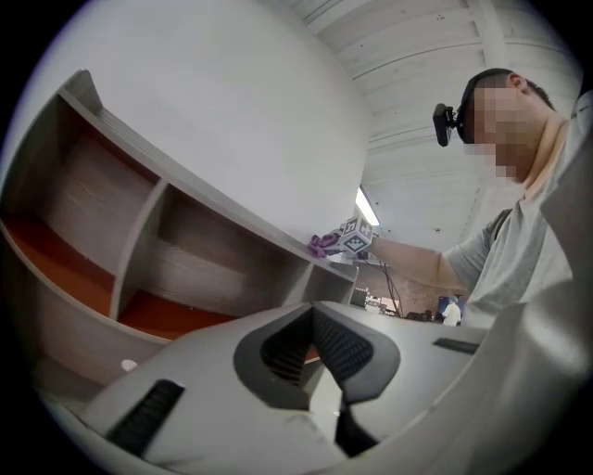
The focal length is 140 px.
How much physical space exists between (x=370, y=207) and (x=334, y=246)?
74.96 inches

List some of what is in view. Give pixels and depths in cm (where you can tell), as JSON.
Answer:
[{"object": "cloth", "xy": [322, 244], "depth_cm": 48.2}, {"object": "shelf", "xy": [167, 185]}]

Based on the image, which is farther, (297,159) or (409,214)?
(409,214)

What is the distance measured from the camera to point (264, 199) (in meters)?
0.40

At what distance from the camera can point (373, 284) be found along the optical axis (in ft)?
17.13

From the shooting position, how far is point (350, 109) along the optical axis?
2.502 ft

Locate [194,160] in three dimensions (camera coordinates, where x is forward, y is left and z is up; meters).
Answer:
(0.261, 0.250, 0.176)

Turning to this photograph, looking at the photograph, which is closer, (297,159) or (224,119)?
(224,119)

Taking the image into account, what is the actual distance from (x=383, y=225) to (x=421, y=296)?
3.40m

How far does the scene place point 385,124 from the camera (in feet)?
3.84

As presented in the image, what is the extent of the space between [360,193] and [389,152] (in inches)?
26.58

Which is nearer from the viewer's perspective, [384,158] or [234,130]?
[234,130]

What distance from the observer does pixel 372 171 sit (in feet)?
6.22

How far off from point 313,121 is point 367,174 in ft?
6.12

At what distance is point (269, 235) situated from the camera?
0.25 m

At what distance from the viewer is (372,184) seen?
2129 millimetres

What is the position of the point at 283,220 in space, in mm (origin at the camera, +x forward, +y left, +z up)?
(447, 55, 49)

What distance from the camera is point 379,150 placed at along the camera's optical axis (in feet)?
5.01
